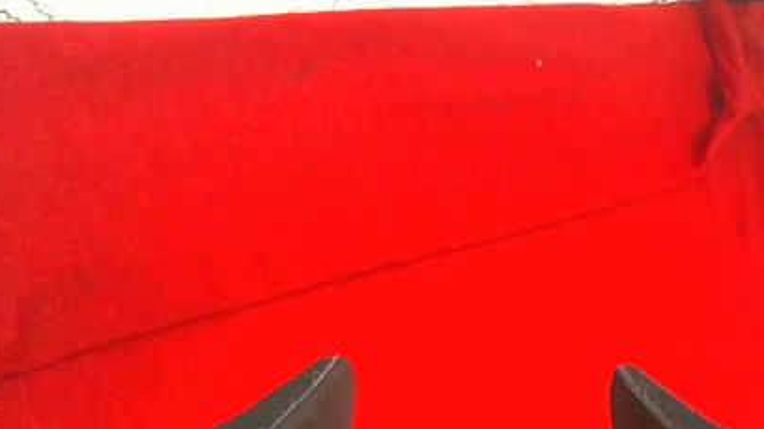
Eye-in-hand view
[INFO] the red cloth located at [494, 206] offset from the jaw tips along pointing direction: 6.1 inches
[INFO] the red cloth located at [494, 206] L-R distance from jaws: right by 0.2 inches
